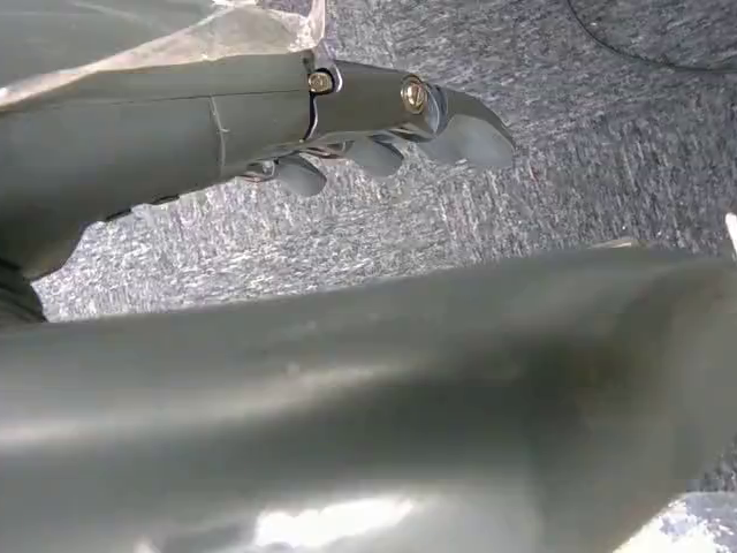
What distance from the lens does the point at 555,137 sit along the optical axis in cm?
63.8

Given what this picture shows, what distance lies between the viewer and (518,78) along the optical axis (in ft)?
2.128

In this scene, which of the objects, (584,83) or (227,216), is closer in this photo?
(584,83)

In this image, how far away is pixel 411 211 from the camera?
0.705 metres

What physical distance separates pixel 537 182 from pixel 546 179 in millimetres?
12

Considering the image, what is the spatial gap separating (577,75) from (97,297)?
87.8cm

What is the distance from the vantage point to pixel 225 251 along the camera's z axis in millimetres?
821

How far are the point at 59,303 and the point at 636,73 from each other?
40.92 inches

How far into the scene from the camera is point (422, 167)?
696mm

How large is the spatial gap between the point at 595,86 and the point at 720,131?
0.148 meters

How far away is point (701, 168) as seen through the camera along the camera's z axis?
58.8 cm

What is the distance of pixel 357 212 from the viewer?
0.733m

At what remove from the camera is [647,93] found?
60.2cm

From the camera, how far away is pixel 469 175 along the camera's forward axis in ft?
2.212

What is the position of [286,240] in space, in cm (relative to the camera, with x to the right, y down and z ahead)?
(-12.8, -5.6, 77.9)

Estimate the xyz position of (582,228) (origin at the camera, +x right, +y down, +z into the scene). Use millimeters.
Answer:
(270, -60, 633)

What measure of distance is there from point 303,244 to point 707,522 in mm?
642

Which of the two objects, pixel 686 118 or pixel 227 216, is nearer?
pixel 686 118

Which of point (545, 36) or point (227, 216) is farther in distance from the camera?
point (227, 216)

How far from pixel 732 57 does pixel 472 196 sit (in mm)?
329

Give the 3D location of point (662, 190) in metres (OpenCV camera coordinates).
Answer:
(0.354, -0.103, 0.602)
